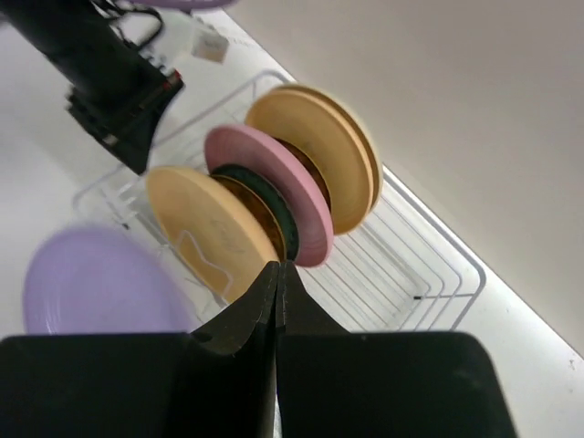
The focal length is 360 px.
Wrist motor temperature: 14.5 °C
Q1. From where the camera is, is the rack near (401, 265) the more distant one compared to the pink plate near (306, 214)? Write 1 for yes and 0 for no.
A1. 1

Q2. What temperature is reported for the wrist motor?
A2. The reported wrist motor temperature is 14.5 °C.

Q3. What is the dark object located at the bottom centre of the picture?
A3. It is part of the black gripper belonging to the device that carries the camera.

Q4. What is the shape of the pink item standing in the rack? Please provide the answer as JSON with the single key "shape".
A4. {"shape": "round"}

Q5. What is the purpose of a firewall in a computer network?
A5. A firewall monitors network traffic and blocks connections that its security rules do not permit.

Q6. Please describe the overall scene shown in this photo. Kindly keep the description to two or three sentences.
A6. A wire rack holding several upright plates in different colours stands on a white surface beside a plain, pale wall. Black gripper parts are visible along the bottom edge, and a blurry purple object appears at the lower left. Another dark mechanical part is visible at the upper left.

